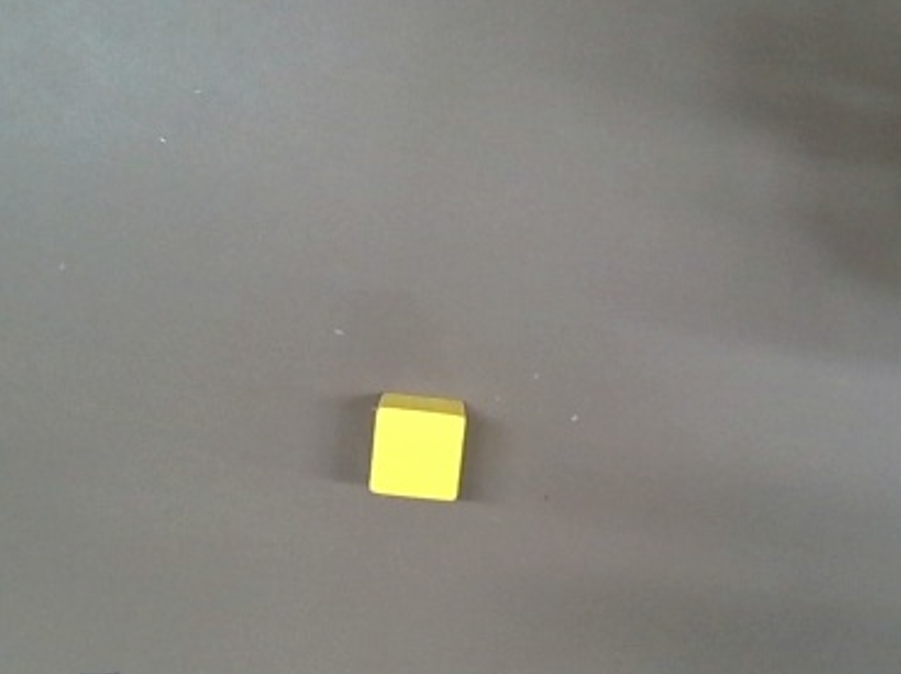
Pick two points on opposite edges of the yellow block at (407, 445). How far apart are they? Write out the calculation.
Physical span ≈ 4.9 cm
Opposite edges: (376, 442), (463, 452)
Span in pixels = √((463 - 376)² + (452 - 442)²) = 88 px
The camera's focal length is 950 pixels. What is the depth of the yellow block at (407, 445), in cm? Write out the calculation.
Distance from the camera = focal length × physical span / span in pixels = 950 × 4.9 / 88 = 52.9 cm
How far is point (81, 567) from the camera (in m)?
0.587
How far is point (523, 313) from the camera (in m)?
0.570
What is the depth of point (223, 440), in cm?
57.7
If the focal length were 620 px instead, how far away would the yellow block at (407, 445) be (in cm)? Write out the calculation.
Distance from the camera = focal length × physical span / span in pixels = 620 × 4.9 / 88 = 34.5 cm
